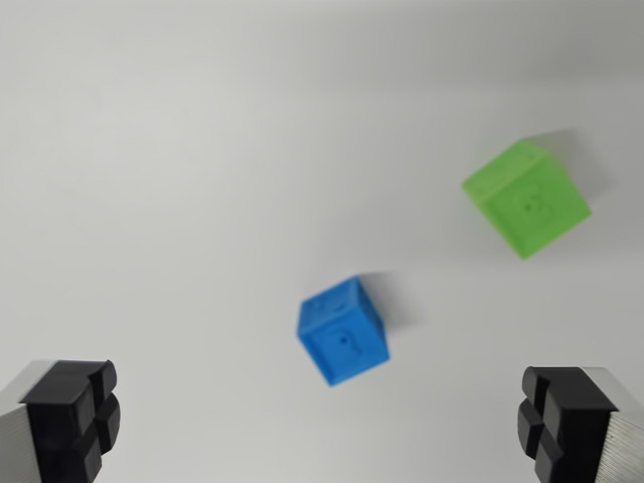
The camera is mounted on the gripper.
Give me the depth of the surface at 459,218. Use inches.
15.7 in
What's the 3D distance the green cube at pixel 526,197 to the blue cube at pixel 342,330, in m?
0.159 m
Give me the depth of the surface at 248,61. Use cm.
36.5 cm
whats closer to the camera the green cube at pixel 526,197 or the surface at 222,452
the green cube at pixel 526,197
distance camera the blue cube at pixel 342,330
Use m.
0.380 m
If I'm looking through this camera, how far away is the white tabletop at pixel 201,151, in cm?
38.7 cm
